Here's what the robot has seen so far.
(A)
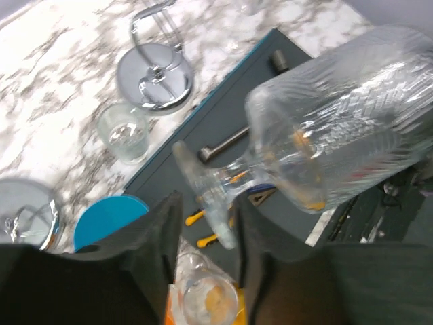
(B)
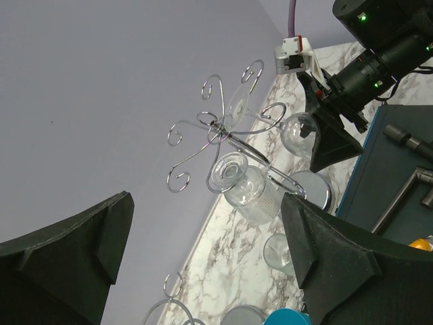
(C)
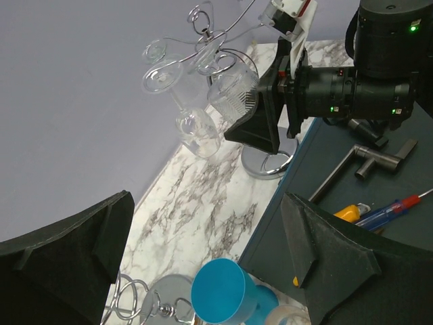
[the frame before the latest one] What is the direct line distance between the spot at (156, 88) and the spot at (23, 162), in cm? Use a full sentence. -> The spot at (156, 88) and the spot at (23, 162) sit about 33.2 cm from each other.
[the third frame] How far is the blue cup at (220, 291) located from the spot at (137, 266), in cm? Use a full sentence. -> distance from the blue cup at (220, 291) to the spot at (137, 266) is roughly 31.7 cm
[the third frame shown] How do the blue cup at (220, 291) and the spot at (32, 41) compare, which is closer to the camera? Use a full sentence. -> Of the blue cup at (220, 291) and the spot at (32, 41), nearest the camera position is the blue cup at (220, 291).
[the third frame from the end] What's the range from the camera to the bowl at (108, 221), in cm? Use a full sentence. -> Along the camera's viewing axis, the bowl at (108, 221) is 32.2 cm out.
